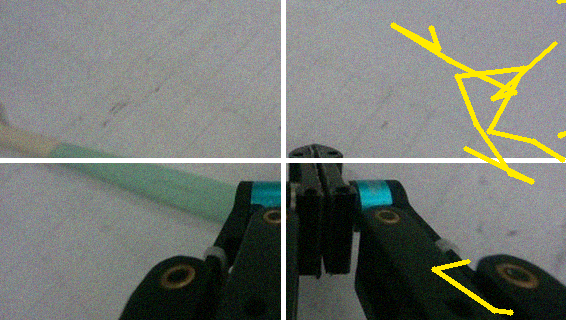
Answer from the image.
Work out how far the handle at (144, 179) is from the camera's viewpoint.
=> about 0.122 metres
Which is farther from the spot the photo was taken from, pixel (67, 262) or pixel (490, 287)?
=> pixel (67, 262)
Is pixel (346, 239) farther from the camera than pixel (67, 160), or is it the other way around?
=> pixel (67, 160)
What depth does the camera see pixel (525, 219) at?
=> about 0.102 metres
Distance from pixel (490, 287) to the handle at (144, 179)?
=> about 0.120 metres
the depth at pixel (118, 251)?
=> about 0.110 metres
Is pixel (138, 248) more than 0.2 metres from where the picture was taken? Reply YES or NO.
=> NO
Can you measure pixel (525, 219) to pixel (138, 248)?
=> about 0.141 metres
